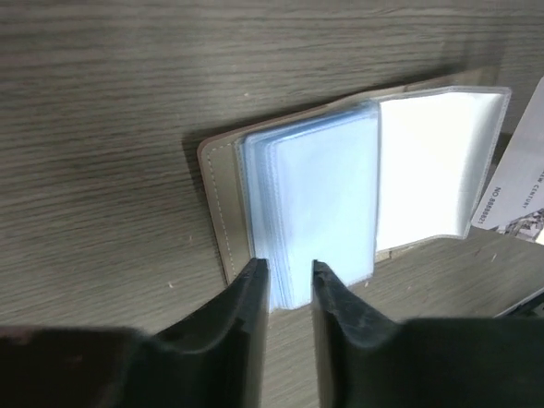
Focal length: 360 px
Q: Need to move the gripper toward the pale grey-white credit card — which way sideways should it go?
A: right
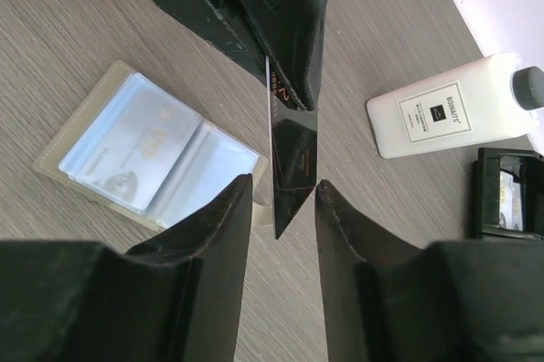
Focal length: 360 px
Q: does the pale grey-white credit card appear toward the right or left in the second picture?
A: left
